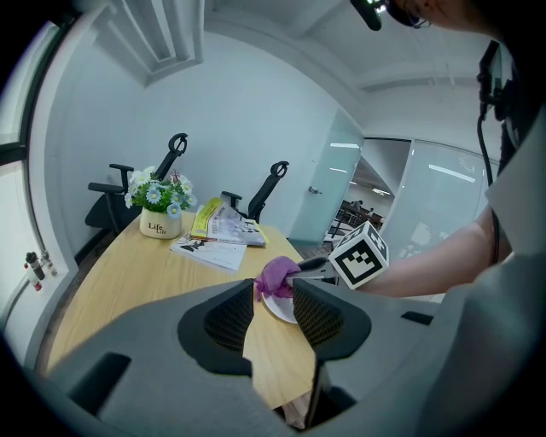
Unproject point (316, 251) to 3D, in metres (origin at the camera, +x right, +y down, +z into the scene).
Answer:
(0.837, 0.656, 2.348)

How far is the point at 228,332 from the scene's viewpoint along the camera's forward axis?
0.070 meters

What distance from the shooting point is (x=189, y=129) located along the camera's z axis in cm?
106.4

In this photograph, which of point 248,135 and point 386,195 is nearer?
point 248,135

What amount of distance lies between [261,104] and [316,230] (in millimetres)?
2144

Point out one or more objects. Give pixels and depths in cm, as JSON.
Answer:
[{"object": "cloth", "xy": [275, 275], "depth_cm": 24.7}]

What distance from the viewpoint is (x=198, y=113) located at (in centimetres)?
103.0

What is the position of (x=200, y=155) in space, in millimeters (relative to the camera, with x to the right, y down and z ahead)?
(-785, -669, 1223)

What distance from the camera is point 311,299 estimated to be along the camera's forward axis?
0.081 meters

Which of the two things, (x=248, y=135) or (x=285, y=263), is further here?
(x=248, y=135)

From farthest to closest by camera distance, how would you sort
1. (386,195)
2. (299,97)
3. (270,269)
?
1. (386,195)
2. (299,97)
3. (270,269)

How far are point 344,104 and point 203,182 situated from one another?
2557mm

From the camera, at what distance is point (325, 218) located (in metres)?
2.292

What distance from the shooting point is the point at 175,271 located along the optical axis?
0.237 m

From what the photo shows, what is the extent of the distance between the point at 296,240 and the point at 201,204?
159.8cm

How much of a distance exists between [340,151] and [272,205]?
145.1cm

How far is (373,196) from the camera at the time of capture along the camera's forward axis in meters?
3.762

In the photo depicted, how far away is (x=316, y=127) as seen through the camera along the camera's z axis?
5.090ft
